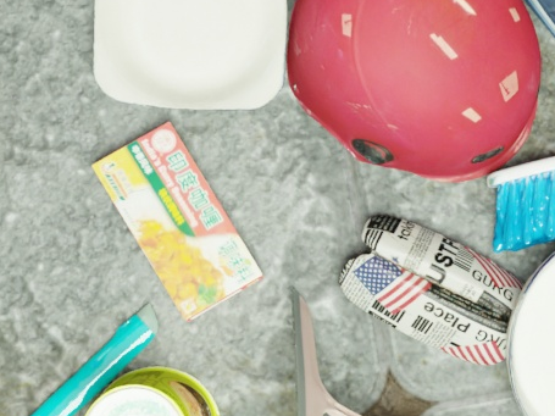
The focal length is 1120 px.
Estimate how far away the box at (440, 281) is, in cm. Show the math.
Edge pixels: (343, 266), (506, 347)
Physical size ~ 15.9 cm
Apparent size = sqrt((506 - 343)**2 + (347 - 266)**2) = 182 px
Distance from the camera = focal length * physical size / apparent size = 1120 * 15.9 / 182 = 97.8 cm
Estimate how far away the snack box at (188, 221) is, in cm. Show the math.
Edge pixels: (130, 141), (227, 299)
Physical size ~ 15.9 cm
Apparent size = sqrt((227 - 130)**2 + (299 - 141)**2) = 185 px
Distance from the camera = focal length * physical size / apparent size = 1120 * 15.9 / 185 = 96.3 cm
